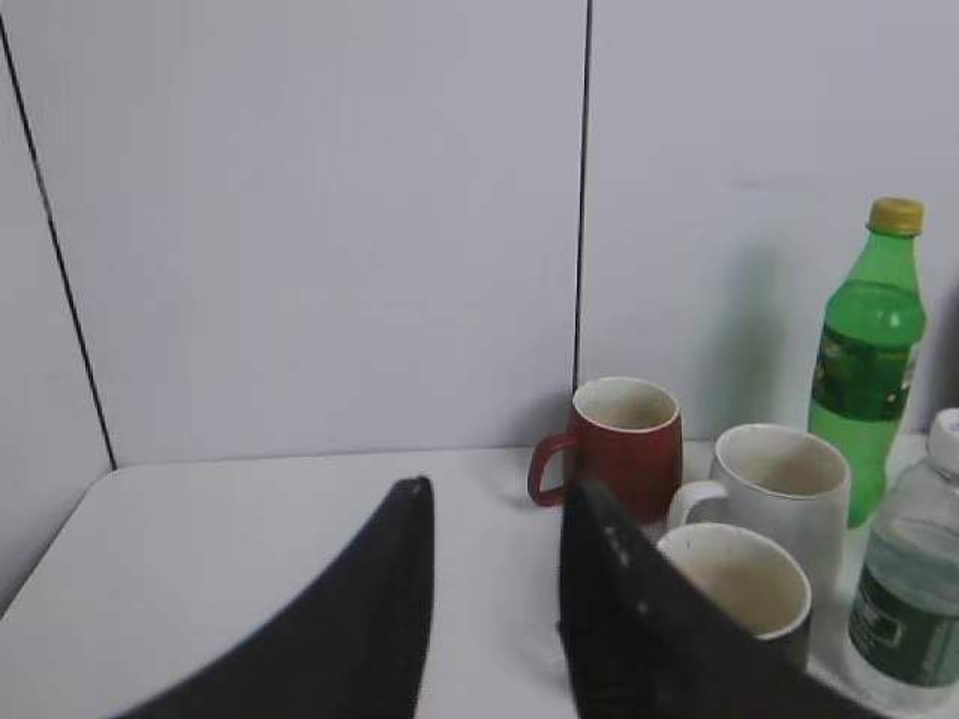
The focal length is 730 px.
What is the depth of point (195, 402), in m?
0.62
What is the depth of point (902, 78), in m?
0.55
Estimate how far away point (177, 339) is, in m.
0.60
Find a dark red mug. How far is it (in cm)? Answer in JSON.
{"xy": [624, 435], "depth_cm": 52.1}
